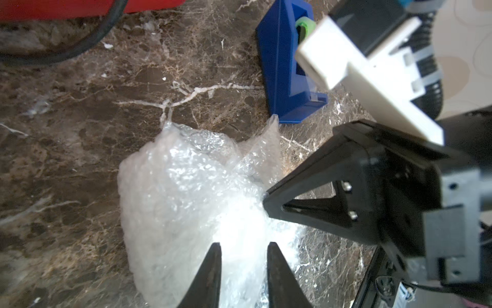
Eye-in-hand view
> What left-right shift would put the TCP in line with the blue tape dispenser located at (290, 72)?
2.4 in right, approximately.
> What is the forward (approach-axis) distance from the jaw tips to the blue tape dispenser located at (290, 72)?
That'd be 7.3 in.
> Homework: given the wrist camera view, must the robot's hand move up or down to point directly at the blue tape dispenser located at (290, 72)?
Move the hand up.
